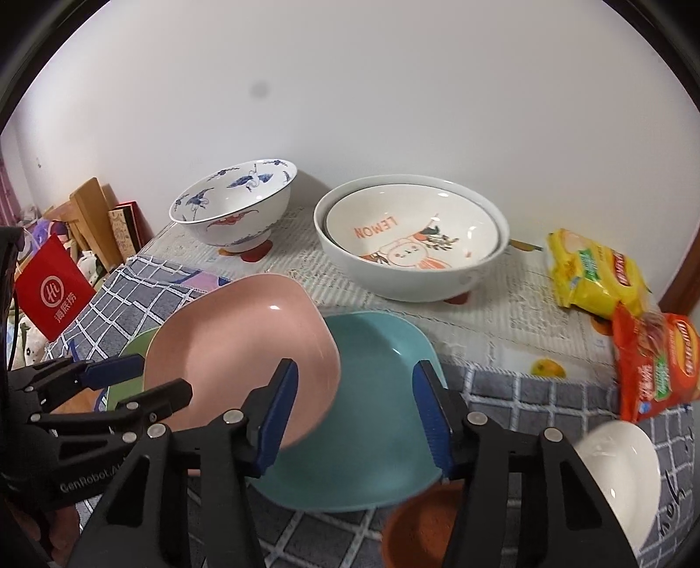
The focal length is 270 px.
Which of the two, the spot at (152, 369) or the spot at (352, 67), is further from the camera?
the spot at (352, 67)
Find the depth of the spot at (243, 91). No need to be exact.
296 mm
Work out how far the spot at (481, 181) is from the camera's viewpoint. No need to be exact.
303 mm
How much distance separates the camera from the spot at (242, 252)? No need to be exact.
339 mm
